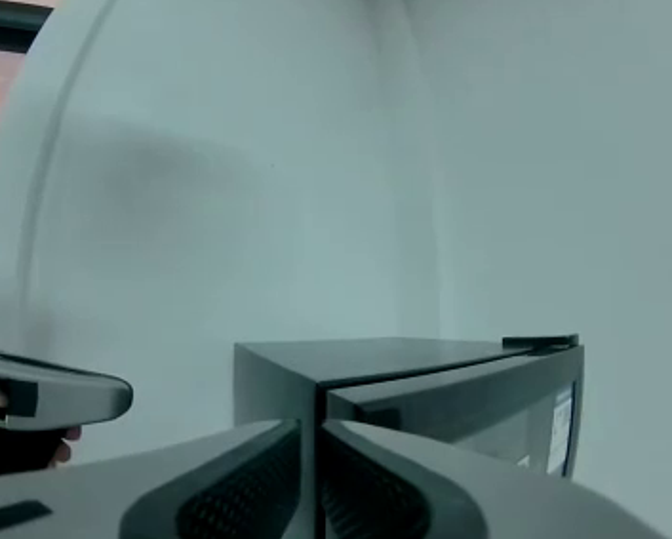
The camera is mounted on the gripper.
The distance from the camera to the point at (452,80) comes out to 34.1 in.
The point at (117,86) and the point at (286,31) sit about 21.5 in from each other.
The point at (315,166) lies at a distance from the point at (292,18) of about 21.1 in.
